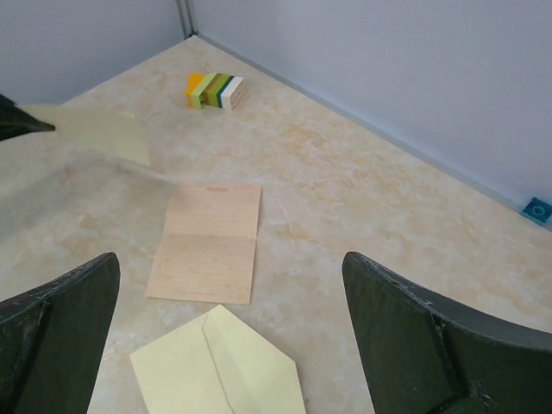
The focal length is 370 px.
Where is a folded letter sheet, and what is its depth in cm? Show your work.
Location: (97, 131)
Endpoints: (83, 146), (94, 107)
Span in the image = √((94 − 83)² + (146 − 107)²) = 41 px
Real span ≈ 5.6 cm
Distance from the camera = focal length × real span ÷ span in the image = 370 × 5.6 ÷ 41 = 50.5 cm
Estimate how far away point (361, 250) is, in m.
0.513
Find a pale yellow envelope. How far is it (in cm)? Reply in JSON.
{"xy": [220, 369], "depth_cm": 43.3}
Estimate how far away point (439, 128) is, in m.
0.584
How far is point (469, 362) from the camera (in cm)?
7.0
